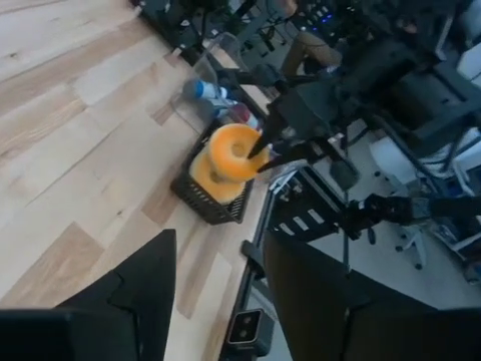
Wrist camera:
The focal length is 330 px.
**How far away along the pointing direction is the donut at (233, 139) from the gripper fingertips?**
around 33.7 cm

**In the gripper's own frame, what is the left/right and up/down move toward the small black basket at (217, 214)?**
right: 2.1 cm, down: 13.7 cm

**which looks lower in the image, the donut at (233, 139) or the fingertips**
the fingertips

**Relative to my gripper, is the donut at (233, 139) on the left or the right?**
right

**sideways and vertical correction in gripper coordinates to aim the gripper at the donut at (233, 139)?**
right: 4.2 cm, down: 3.9 cm

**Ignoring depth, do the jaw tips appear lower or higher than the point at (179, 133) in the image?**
lower

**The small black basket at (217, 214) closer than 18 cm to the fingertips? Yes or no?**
no

